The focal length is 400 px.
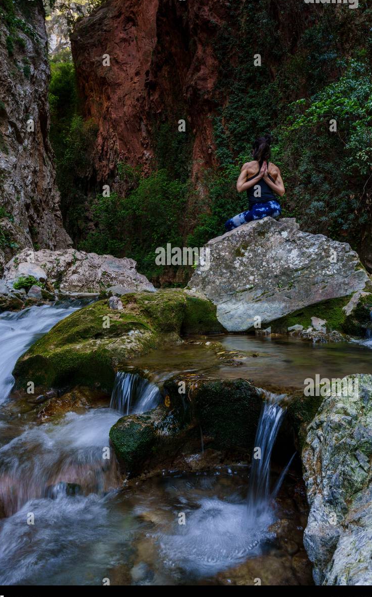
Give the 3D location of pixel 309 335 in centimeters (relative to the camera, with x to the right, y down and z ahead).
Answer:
(182, 54, 592)

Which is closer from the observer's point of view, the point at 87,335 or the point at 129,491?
the point at 129,491

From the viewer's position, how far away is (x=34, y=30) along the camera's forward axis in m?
18.3

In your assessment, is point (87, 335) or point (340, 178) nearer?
point (87, 335)

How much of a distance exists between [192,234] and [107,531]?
46.1 ft

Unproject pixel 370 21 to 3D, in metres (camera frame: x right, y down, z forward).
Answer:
(5.10, -7.65, 10.68)

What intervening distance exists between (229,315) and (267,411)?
3.24 metres

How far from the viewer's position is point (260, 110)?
15268mm

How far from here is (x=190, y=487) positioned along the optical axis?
3305mm

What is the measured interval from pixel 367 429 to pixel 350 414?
153 millimetres

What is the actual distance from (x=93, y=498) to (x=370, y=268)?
9764 millimetres

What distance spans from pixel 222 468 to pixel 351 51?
12.4 metres

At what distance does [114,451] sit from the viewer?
3.50m

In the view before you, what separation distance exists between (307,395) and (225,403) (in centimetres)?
70

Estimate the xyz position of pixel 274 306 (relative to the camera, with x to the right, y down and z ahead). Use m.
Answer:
(1.42, 0.12, 6.38)

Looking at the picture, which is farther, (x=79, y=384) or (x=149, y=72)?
(x=149, y=72)

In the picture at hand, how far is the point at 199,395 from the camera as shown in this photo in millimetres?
3457

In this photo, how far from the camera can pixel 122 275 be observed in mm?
12283

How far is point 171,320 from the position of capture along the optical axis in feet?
18.8

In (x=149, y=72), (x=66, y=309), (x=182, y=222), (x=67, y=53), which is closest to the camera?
(x=66, y=309)

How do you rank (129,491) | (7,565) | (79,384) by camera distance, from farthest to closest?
(79,384) > (129,491) > (7,565)

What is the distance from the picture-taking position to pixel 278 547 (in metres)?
2.66

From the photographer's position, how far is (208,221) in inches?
571
